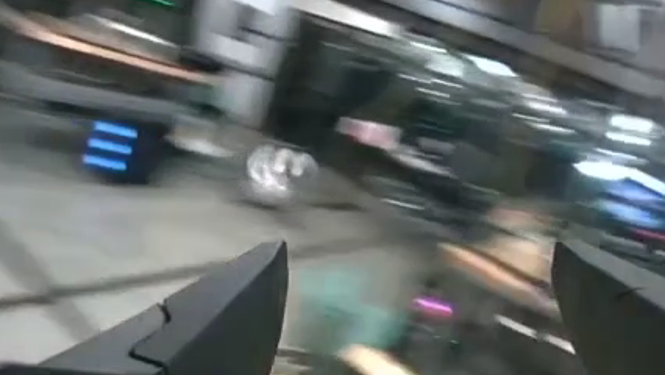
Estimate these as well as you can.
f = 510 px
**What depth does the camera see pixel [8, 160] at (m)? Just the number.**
3.1

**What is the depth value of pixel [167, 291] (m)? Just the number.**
2.5

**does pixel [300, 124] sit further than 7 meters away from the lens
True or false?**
False

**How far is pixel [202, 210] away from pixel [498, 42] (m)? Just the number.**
2.6

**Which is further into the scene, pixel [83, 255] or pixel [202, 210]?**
pixel [202, 210]

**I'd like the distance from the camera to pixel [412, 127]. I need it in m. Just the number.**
4.1

